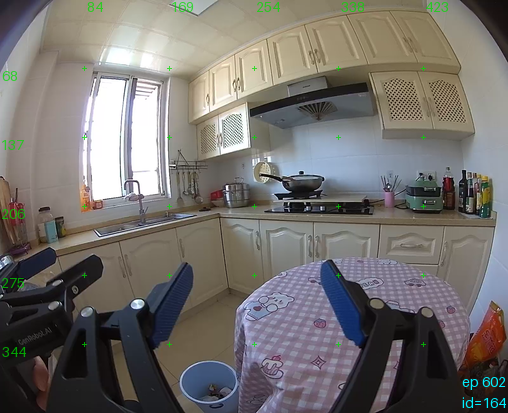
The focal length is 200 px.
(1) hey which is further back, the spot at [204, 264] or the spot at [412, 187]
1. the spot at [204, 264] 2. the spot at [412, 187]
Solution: 1
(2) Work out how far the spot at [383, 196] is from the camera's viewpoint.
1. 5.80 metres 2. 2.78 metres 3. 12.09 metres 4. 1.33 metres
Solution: 4
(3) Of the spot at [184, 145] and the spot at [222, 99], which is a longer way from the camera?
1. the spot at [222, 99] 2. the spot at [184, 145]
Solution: 2
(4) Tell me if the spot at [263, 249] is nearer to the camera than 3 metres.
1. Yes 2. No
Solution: 1
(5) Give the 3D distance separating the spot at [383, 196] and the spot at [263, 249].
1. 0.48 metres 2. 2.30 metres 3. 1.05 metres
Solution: 3
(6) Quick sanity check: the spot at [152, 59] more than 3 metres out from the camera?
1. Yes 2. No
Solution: 2
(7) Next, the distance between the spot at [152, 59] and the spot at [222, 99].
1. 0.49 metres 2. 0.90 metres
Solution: 2
